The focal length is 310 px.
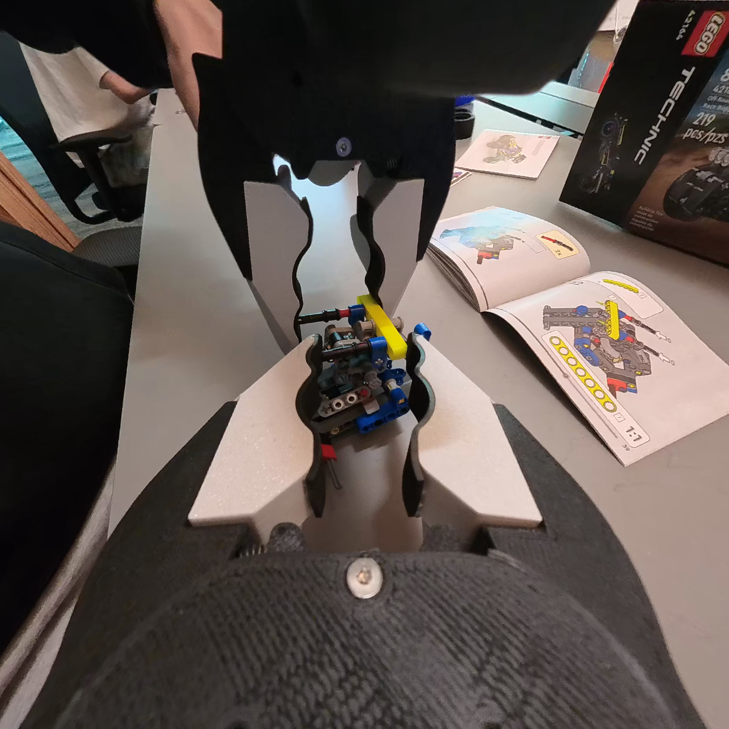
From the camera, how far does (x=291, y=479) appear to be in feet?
0.23

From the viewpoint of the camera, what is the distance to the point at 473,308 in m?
0.24

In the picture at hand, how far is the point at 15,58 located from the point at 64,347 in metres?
1.43

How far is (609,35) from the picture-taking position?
1.115 feet

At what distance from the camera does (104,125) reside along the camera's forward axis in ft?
3.10

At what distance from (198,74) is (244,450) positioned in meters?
0.11

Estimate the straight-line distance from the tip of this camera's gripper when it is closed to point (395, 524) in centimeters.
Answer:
9.7

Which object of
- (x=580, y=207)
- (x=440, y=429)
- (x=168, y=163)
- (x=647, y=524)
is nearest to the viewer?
(x=440, y=429)

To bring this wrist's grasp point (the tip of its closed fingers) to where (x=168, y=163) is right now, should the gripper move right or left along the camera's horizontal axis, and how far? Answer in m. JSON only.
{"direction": "left", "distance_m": 0.314}

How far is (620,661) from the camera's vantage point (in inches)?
1.71

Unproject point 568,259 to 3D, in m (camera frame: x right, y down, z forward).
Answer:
(0.166, -0.085, 0.249)

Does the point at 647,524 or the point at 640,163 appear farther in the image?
the point at 640,163

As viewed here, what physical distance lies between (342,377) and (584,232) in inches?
11.42

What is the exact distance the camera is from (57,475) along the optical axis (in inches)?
7.64

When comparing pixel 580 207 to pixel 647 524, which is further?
pixel 580 207

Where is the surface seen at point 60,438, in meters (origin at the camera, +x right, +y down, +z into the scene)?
(-0.196, 0.048, 0.197)

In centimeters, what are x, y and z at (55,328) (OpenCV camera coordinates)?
(-21.0, -2.4, 20.8)

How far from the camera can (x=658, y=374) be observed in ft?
0.62

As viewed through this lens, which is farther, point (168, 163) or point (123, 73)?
point (168, 163)

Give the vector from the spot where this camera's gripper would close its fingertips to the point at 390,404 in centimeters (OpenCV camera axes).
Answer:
(1.4, 3.7, 1.9)

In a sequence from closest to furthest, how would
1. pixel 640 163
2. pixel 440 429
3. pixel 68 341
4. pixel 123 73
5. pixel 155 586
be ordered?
pixel 155 586
pixel 440 429
pixel 123 73
pixel 68 341
pixel 640 163

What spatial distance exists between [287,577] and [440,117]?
0.15 metres

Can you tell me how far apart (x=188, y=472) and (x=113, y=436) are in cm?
21.6

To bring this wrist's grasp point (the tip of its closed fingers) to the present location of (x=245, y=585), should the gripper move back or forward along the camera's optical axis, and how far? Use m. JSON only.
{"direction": "back", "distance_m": 0.104}

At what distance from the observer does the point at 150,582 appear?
0.172ft

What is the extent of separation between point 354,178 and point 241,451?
425 mm

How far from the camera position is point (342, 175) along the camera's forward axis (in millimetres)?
145
